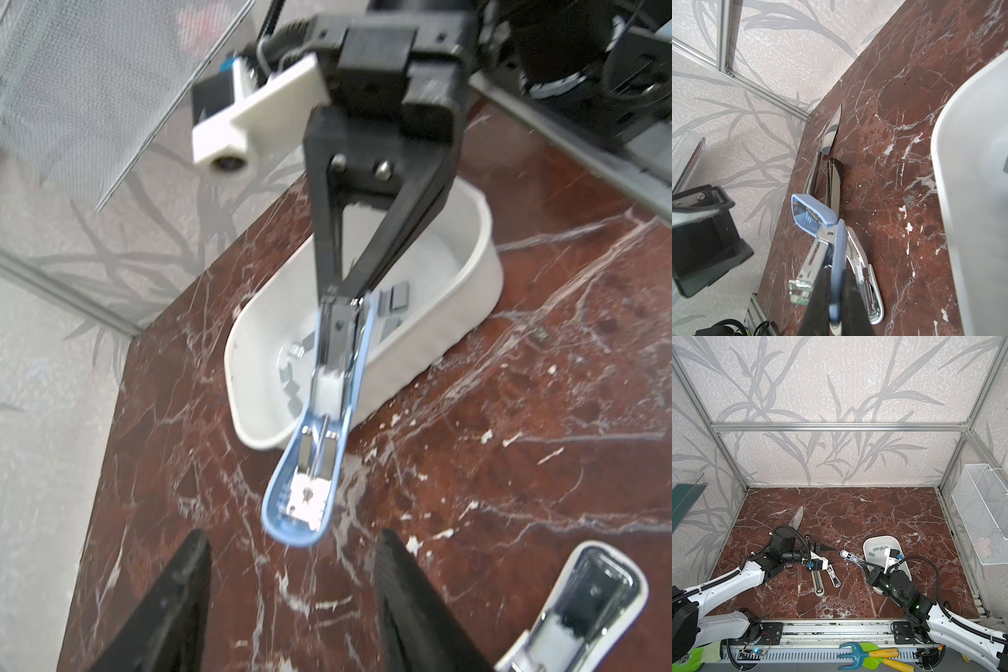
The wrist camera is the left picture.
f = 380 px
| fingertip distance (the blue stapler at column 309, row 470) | 6.5cm |
